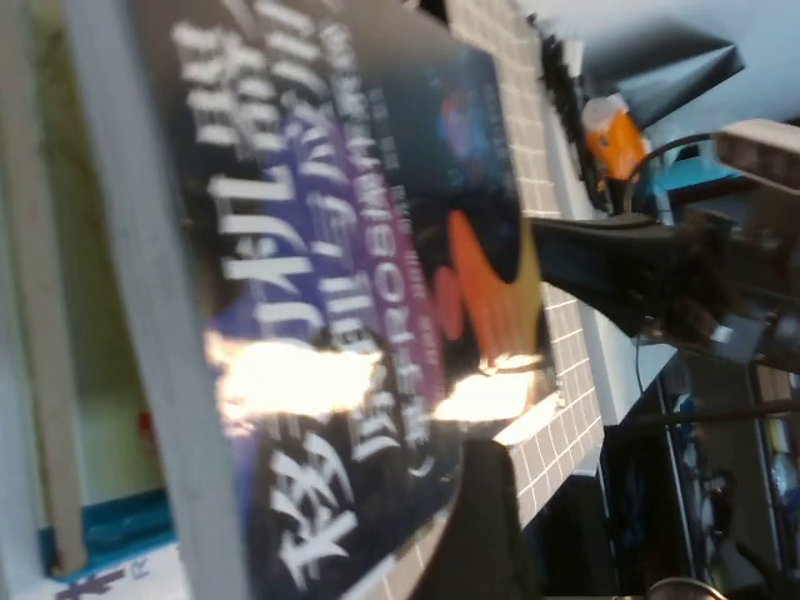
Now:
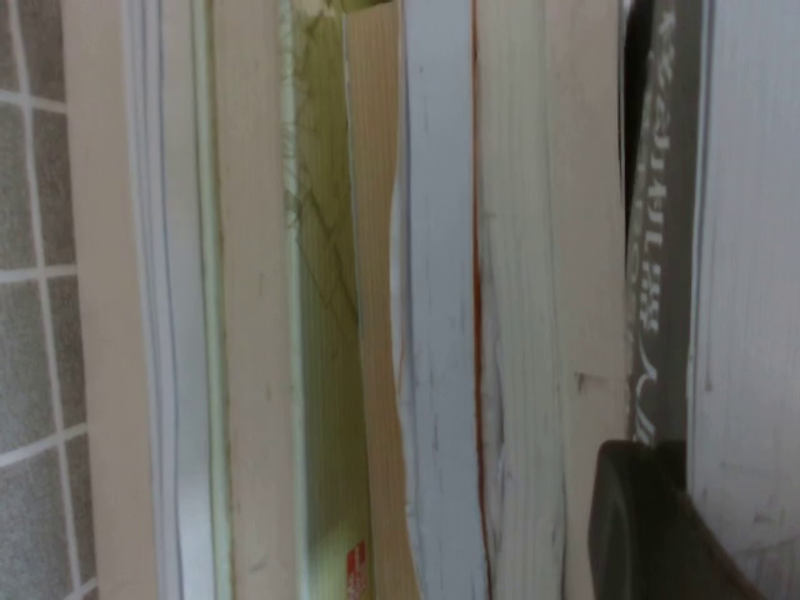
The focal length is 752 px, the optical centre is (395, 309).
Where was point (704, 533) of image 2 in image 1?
on the gripper
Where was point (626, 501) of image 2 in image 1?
on the gripper
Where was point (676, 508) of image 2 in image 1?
on the gripper
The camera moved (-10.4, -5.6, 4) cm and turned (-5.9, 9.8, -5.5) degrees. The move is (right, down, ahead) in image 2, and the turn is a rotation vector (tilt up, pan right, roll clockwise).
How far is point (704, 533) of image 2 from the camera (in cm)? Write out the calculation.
In image 1: it moves with the camera, so can't triangulate
Depth ≈ 8.4 cm
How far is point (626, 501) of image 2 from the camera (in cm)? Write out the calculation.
In image 1: it moves with the camera, so can't triangulate
Depth ≈ 9.2 cm
